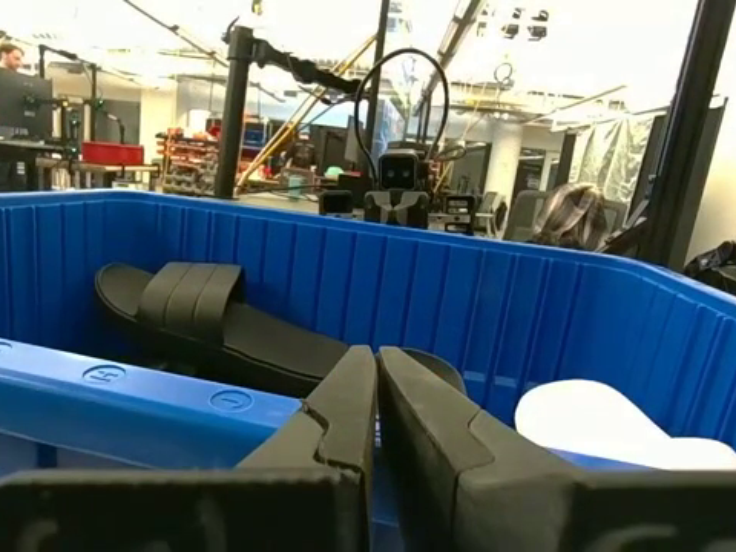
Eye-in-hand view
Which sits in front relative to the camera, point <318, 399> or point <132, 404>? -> point <318, 399>
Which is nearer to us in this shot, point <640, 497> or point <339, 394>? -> point <640, 497>
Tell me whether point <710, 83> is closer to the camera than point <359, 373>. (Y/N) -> N
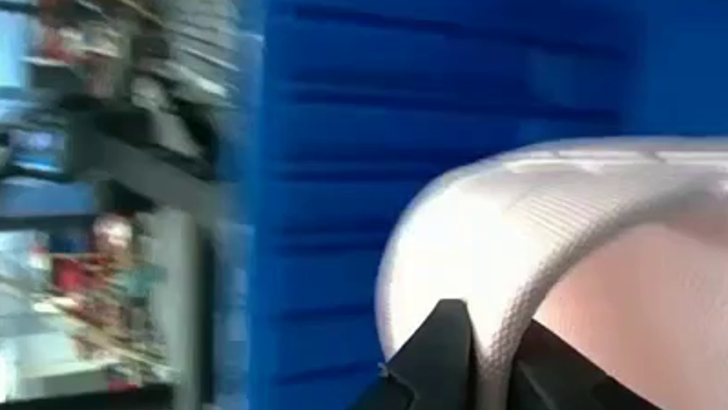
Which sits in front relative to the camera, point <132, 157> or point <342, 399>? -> point <342, 399>
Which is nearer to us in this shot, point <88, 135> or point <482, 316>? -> point <482, 316>
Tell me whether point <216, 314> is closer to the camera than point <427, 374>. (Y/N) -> N
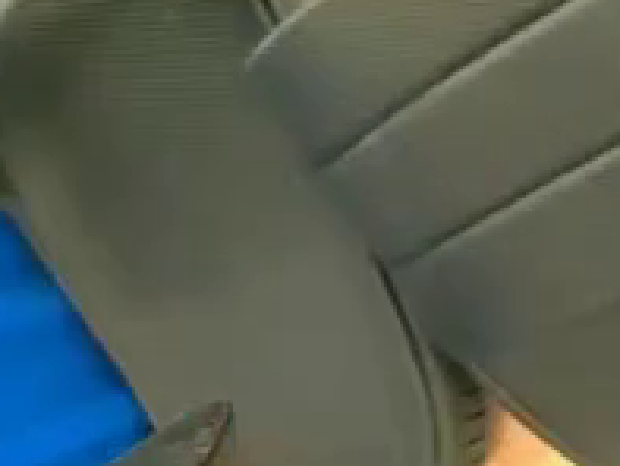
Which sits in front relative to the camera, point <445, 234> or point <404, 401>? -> point <445, 234>
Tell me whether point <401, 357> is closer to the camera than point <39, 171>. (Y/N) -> Y
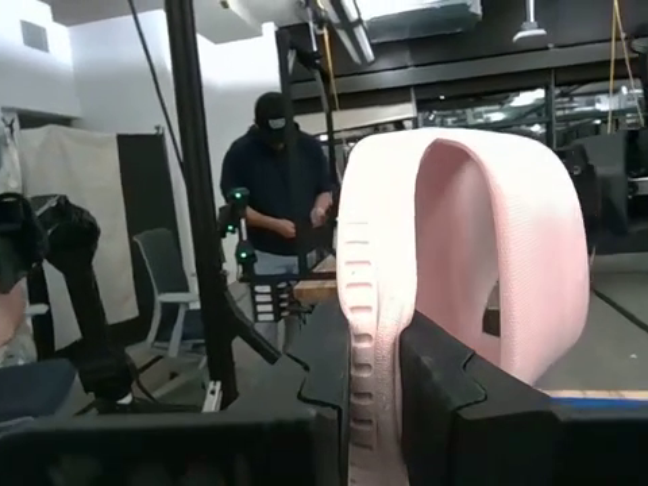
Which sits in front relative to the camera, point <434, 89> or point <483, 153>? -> point <483, 153>
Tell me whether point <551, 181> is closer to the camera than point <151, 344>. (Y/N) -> Y
